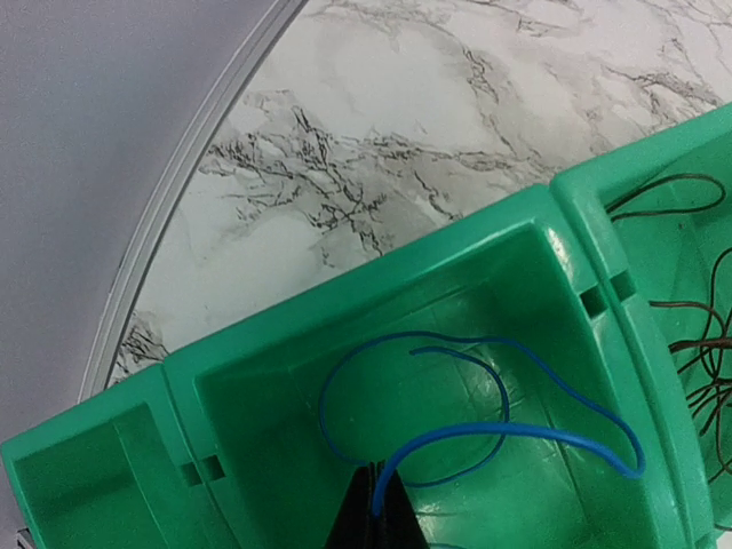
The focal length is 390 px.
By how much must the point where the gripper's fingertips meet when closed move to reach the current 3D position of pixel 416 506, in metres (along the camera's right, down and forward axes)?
(0.019, 0.050, 0.064)

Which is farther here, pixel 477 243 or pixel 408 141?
pixel 408 141

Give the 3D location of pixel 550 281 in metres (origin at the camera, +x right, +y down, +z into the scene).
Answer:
(0.048, 0.000, 0.097)

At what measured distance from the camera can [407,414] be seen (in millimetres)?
165

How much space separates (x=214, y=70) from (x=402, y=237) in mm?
216

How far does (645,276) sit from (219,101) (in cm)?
28.0

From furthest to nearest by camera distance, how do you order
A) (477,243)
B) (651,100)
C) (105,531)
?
(651,100), (105,531), (477,243)

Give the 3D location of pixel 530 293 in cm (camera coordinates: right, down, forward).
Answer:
(5.2, 0.4, 12.1)

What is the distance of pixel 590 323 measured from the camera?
0.088m

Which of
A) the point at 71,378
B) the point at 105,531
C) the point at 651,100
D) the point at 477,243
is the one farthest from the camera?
the point at 71,378

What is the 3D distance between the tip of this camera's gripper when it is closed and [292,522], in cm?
3.9

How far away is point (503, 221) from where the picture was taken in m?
0.095

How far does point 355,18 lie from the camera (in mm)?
206

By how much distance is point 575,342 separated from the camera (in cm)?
9.7

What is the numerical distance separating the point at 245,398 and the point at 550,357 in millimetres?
108

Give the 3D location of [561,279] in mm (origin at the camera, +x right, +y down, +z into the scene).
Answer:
(48, -1, 91)

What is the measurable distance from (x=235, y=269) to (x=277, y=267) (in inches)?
0.93

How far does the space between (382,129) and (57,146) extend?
0.192 meters

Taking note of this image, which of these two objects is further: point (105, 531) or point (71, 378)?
point (71, 378)

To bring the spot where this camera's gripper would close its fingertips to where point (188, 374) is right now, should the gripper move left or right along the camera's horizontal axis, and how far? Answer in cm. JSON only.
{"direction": "left", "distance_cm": 5.3}

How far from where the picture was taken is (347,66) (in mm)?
200

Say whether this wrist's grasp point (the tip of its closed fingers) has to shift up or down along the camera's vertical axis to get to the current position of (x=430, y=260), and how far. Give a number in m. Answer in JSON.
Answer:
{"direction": "up", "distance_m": 0.059}

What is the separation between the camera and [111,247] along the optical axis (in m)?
0.238

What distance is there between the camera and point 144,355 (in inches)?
7.44

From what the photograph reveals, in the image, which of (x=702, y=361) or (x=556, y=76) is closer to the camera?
(x=702, y=361)

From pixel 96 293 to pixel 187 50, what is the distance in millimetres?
190

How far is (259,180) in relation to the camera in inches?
7.67
